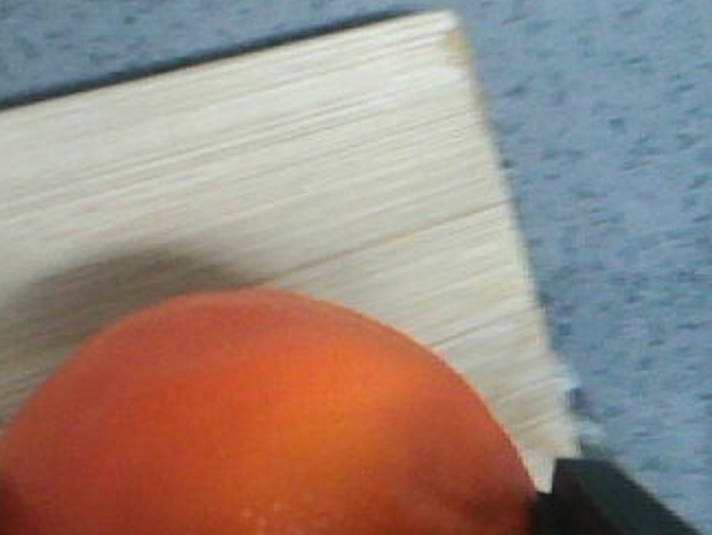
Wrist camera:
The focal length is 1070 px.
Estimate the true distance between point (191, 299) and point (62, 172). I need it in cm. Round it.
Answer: Roughly 4 cm.
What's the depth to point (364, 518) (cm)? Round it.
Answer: Approximately 10 cm.
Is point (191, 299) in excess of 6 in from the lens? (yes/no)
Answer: no
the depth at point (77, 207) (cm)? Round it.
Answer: Depth: 15 cm.
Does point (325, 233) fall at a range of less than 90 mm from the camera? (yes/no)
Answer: no
